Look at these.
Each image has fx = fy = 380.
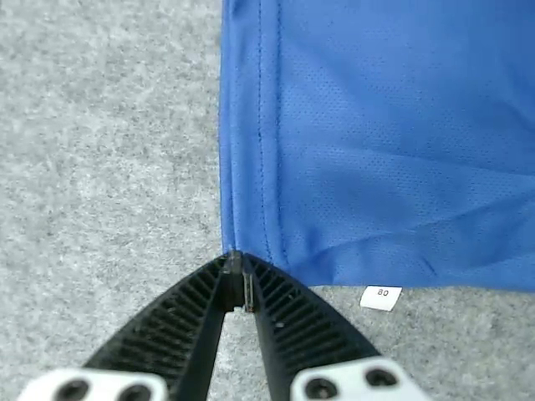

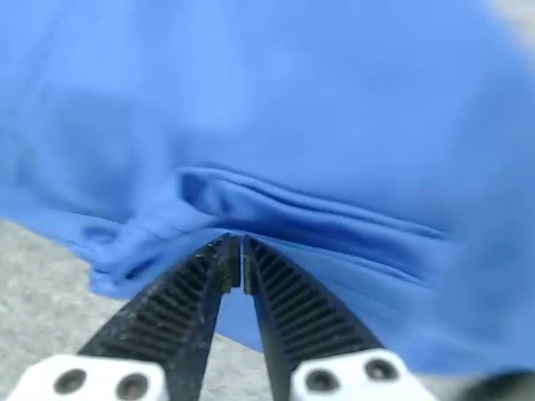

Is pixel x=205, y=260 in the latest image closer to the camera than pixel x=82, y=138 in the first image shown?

Yes

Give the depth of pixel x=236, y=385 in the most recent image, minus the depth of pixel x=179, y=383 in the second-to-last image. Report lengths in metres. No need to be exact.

0.11

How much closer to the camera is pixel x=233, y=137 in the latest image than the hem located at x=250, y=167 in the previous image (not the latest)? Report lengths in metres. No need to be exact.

0.03

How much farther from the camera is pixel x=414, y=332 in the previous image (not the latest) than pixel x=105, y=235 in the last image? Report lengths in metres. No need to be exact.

0.04

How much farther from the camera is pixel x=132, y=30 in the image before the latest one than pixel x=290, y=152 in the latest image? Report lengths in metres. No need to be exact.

0.03

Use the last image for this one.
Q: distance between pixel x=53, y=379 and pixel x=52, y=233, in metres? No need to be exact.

0.07

